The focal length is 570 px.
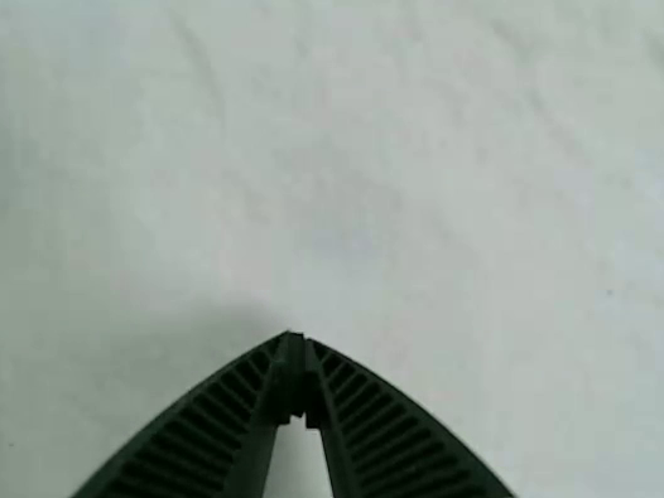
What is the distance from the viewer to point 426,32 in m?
0.149

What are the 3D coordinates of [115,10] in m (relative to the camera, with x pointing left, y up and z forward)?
(0.059, 0.065, 0.160)

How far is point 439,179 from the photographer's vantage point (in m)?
0.142

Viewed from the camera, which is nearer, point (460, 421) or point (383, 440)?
point (383, 440)

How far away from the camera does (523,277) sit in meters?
0.136

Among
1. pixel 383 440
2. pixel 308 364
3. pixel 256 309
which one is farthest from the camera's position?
pixel 256 309

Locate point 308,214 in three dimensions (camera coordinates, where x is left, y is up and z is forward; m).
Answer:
(0.006, 0.009, 0.145)

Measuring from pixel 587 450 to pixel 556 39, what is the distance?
9.9cm

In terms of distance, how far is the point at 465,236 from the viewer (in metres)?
0.139

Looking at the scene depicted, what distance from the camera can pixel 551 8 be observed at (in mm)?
146

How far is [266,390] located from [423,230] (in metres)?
0.058

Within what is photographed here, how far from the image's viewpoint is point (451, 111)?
0.474 feet

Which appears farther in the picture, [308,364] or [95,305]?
[95,305]

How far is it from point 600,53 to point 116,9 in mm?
127

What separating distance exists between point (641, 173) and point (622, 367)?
0.151ft

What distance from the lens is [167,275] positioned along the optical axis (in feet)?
0.481

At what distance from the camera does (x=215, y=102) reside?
0.500ft

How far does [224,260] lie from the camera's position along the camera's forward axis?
14.5 cm

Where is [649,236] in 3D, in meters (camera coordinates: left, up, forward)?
(-0.074, 0.003, 0.135)

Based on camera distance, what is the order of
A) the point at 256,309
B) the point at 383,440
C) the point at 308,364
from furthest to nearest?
the point at 256,309
the point at 308,364
the point at 383,440

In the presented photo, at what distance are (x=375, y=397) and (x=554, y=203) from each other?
0.225 feet

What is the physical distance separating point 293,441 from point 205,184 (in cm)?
6.9
